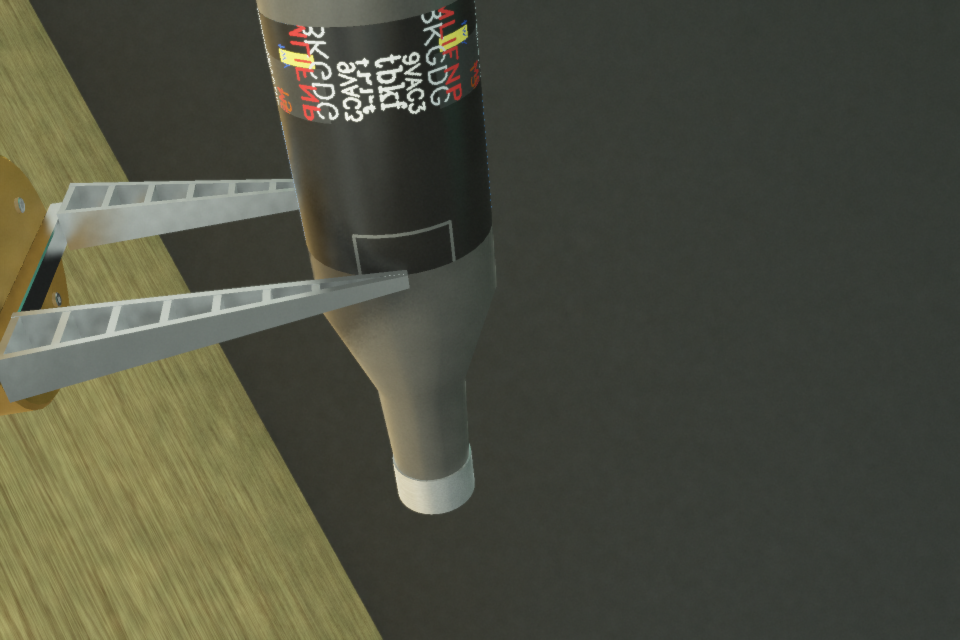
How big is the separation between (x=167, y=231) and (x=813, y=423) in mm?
1186

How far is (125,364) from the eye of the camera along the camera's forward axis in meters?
0.270

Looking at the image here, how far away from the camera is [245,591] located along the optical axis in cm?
86.8

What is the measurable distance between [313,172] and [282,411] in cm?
115.6

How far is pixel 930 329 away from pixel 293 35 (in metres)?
1.322

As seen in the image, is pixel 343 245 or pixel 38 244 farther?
pixel 38 244

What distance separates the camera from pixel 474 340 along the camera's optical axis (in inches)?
12.79

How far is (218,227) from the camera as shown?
145.9cm

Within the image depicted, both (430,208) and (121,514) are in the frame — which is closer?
(430,208)

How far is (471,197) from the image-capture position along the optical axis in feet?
0.947

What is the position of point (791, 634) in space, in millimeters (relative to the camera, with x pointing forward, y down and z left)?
(1300, 421, -417)

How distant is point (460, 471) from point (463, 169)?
12.8 centimetres

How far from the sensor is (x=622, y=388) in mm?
1380

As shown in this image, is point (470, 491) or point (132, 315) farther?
point (470, 491)

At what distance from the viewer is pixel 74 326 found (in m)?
0.277

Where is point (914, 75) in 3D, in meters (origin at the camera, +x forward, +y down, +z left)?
(1.461, -0.367, -0.653)

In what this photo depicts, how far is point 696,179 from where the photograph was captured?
4.729 ft
